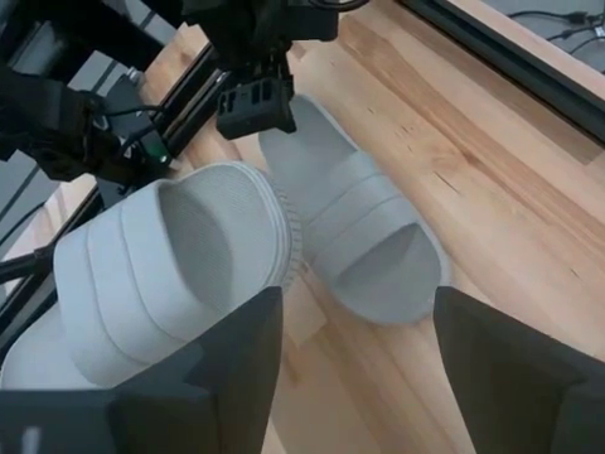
The depth at the surface at column 149, row 61 is 31.1 in.
The camera is separated from the surface at column 478, row 399 by 3.2 in.
Between the surface at column 425, row 392 and the surface at column 304, row 363, the one lying at greater depth is the surface at column 304, row 363.
The depth of the surface at column 19, row 184 is 112.2 in.
